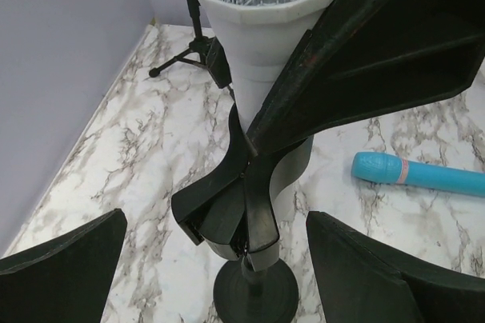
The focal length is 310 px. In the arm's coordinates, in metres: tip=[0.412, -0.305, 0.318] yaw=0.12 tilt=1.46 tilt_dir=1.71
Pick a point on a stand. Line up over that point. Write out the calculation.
Stand: pixel (254, 301)
Spot straight below the gripper: (217, 220)
Gap right in the image ≈ 0.004 m
Gap up in the image ≈ 0.025 m, after correcting for the viewing angle (in raw pixels, the point is below the landing spot)
Image right, in the arm's axes = (cos(yaw), sin(yaw)) = (cos(0.12), sin(0.12)) = (0.993, 0.120)
Image up, in the arm's axes = (-sin(yaw), cos(yaw)) = (-0.120, 0.993)
Move = gap right * image right + gap up * image up = 0.004 * (0.993, 0.120) + 0.025 * (-0.120, 0.993) = (0.001, 0.025) m
Goal = tip + move = (0.412, -0.305) + (0.001, 0.025) = (0.413, -0.280) m
Distance to move = sqrt(0.001^2 + 0.025^2) = 0.025 m
Already lined up (within 0.02 m)? 0.025 >= 0.02, so no
